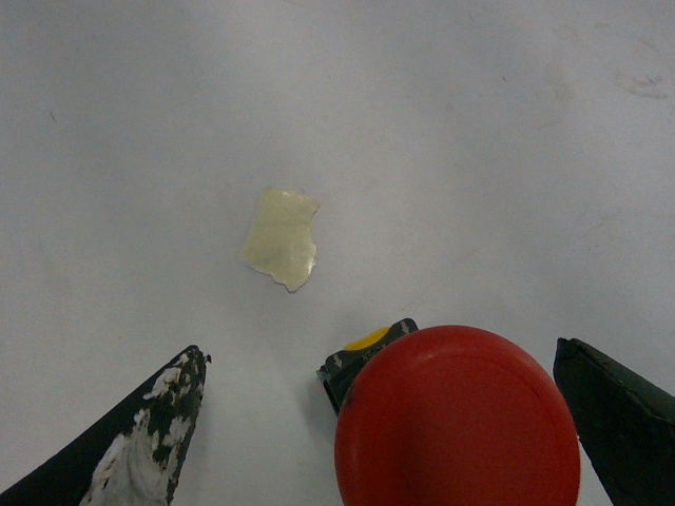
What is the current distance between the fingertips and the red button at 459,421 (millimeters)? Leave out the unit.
36
